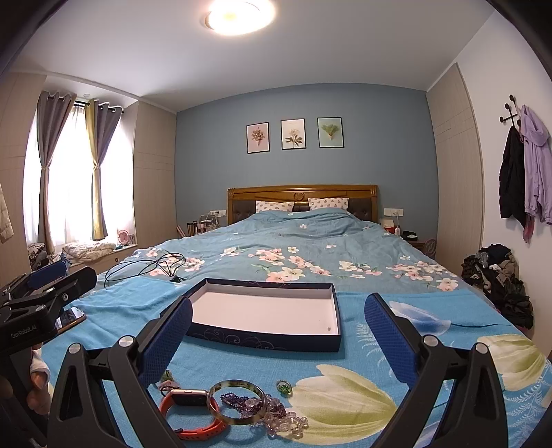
Prompt: Pixel <129, 314> is it farther from camera than pixel <140, 82>?
[A] No
[B] Yes
Response: [A] No

Prompt: Find the distance between pixel <199, 168> and the camera.
[A] 5.99 metres
[B] 1.25 metres
[C] 0.57 metres
[D] 2.74 metres
Response: [D] 2.74 metres

Prompt: depth of pixel <314, 177>
[A] 2.40 metres
[B] 17.90 metres
[C] 4.69 metres
[D] 9.16 metres
Response: [A] 2.40 metres

